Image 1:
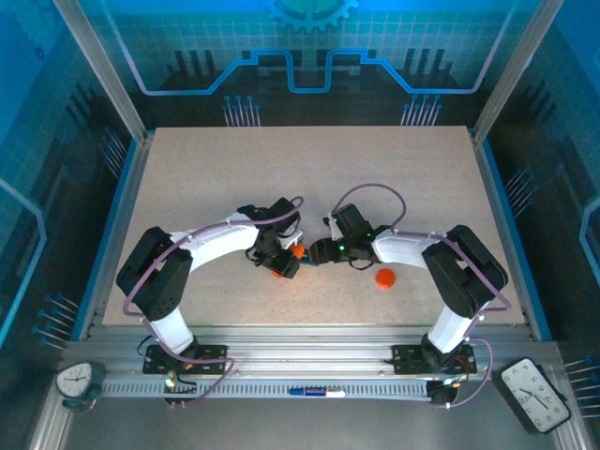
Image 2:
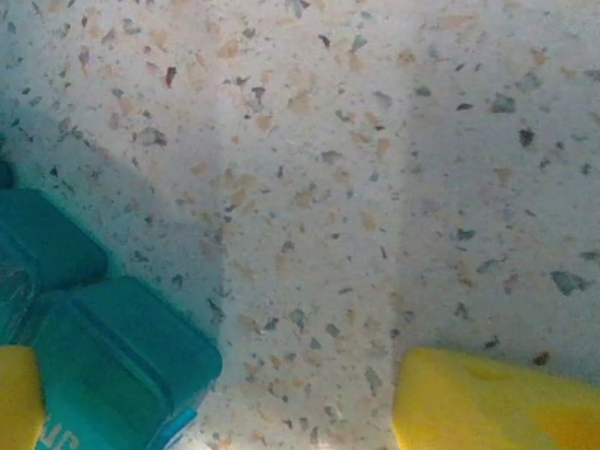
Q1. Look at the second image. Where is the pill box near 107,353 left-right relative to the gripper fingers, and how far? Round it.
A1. left: 2 cm

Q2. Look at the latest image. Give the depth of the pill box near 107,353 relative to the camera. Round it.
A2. ~9 cm

